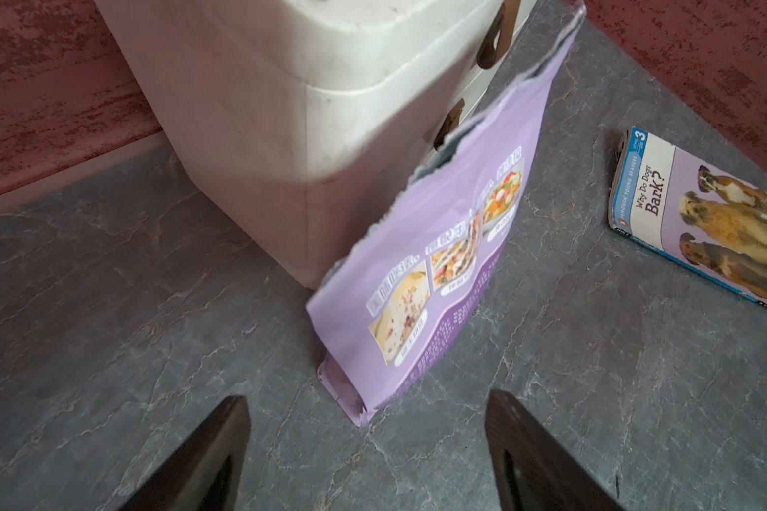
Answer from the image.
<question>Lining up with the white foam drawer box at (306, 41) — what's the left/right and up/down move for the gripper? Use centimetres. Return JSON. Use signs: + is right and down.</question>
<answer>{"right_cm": -1.7, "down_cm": -8.8}</answer>
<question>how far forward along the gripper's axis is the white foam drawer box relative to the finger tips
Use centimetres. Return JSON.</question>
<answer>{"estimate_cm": 4.5}</answer>
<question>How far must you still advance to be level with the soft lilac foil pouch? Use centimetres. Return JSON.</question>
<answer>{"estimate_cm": 5.8}</answer>
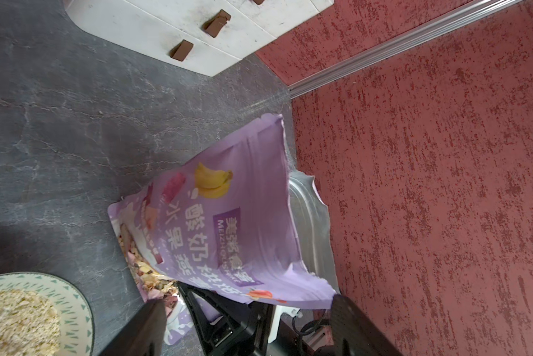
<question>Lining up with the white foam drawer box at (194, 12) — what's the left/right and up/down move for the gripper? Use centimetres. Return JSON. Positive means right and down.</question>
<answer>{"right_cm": -6.8, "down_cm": -11.9}</answer>
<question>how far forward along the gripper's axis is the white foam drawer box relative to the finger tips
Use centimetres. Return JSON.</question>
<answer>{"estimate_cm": 30.2}</answer>
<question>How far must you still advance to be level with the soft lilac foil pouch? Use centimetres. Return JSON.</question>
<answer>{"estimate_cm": 6.5}</answer>
